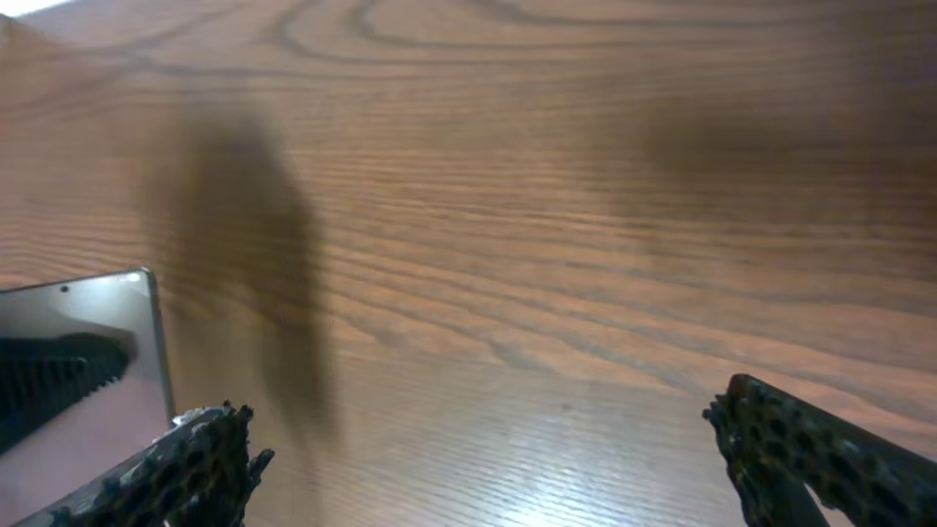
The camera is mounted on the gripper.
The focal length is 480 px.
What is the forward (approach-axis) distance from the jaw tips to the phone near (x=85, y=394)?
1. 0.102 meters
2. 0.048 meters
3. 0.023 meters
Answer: 1.
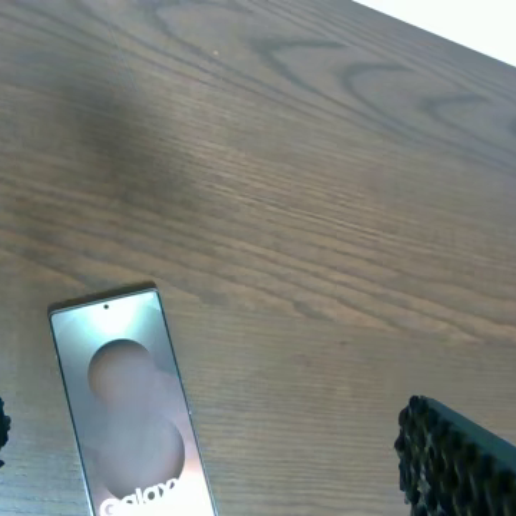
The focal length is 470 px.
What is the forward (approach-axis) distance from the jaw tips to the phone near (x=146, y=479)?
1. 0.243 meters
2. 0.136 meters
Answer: 2.
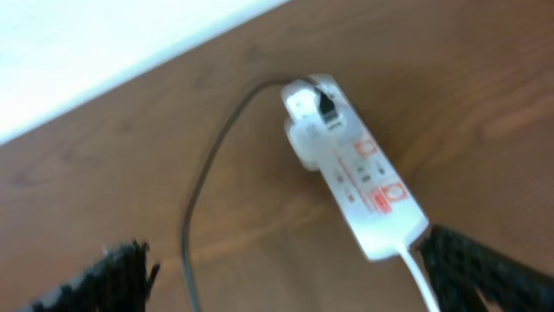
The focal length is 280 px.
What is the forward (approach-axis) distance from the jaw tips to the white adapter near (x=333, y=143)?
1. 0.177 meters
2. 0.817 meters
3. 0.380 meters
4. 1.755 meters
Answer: 1.
